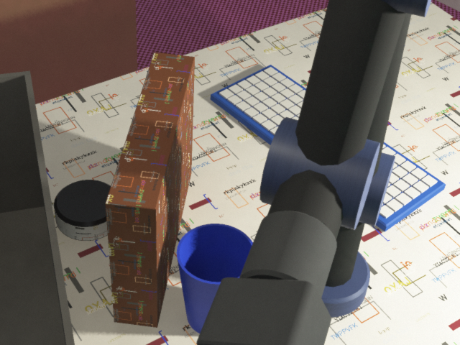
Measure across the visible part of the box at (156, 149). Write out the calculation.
Actual size ≈ 33.2 cm
Opposite edges: (119, 322), (177, 54)
Apparent size = √((177 − 119)² + (322 − 54)²) = 274 px
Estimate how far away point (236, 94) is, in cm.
125.1
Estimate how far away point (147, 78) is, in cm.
96.4
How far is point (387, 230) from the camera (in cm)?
107.9
